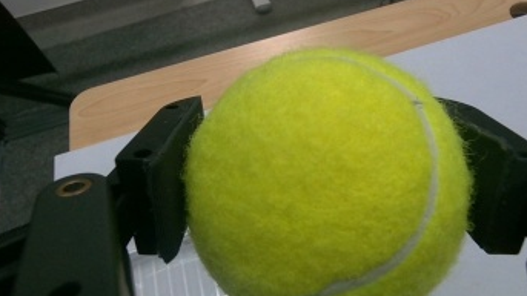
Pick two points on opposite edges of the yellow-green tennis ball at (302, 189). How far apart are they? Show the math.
True size ≈ 6.8 cm
Opposite edges: (186, 186), (467, 194)
Size in pixels = √((467 - 186)² + (194 - 186)²) = 281 px
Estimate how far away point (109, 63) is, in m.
1.337
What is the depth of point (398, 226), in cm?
6.9
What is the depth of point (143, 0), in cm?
155.4
